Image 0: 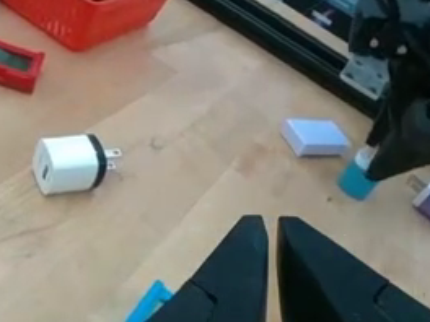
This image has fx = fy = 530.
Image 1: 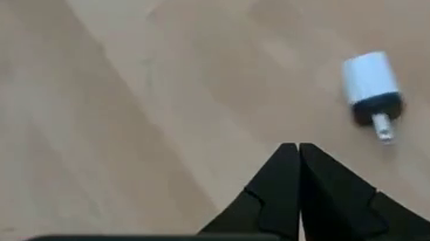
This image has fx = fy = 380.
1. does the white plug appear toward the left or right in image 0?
left
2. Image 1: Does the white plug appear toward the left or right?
right
